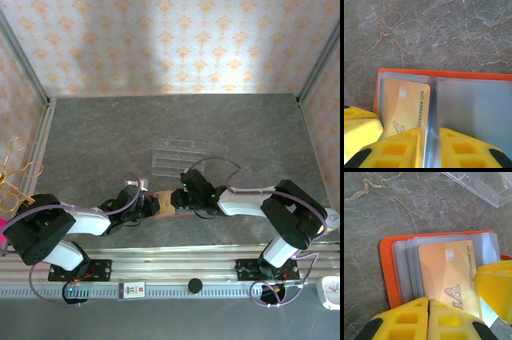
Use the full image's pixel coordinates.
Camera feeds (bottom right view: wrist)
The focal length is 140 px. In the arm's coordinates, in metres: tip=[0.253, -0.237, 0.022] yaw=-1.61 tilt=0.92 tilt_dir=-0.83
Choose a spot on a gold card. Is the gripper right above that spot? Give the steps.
Gold card: at (446, 273)
Spot straight below the gripper: (418, 304)
Gap right in the image ≈ 0.016 m
Gap up in the image ≈ 0.023 m
Image right, in the arm's axes = (cos(yaw), sin(yaw)) = (cos(-1.61), sin(-1.61)) = (-0.039, -0.999)
Image up, in the arm's axes = (-sin(yaw), cos(yaw)) = (0.999, -0.039)
Move = gap right × image right + gap up × image up = 0.016 × (-0.039, -0.999) + 0.023 × (0.999, -0.039) = (0.022, -0.017) m
Goal = tip + move = (0.253, -0.237) + (0.022, -0.017) = (0.275, -0.254) m
Length of the move = √(0.022² + (-0.017)²) = 0.028 m
Lined up (within 0.02 m)? 0.028 ≥ 0.02, so no
